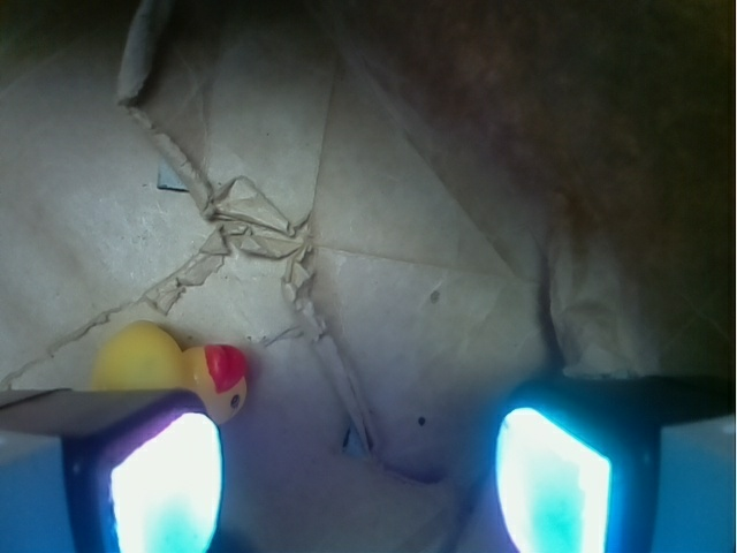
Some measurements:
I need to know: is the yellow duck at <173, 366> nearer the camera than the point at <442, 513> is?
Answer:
yes
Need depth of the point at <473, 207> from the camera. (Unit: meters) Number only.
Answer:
0.098
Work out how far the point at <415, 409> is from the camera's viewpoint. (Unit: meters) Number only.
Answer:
0.094
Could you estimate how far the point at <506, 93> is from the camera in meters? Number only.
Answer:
0.088
